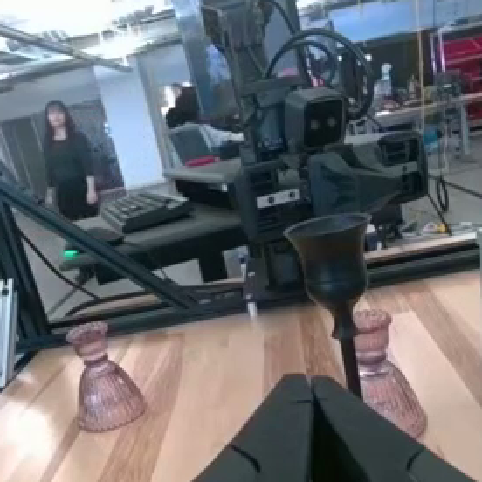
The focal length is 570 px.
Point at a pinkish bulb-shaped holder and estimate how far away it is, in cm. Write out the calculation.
Position in the image: (109, 397)
Edges: (82, 325), (116, 426)
Size in the image = sqrt((116 - 82)**2 + (426 - 325)**2) = 107 px
Actual size ~ 10.0 cm
Distance from the camera = focal length * actual size / size in the image = 570 * 10.0 / 107 = 53.3 cm
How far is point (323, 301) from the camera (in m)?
0.21
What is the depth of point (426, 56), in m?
4.39
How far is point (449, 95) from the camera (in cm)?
446.8
